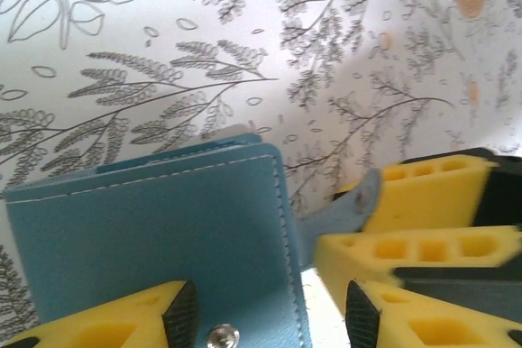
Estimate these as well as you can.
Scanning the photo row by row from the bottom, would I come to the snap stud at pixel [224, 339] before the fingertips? Yes.
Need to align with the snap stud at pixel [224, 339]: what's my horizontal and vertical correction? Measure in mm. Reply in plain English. To aim the arm at the snap stud at pixel [224, 339], jog it 14 mm to the left and 19 mm down.
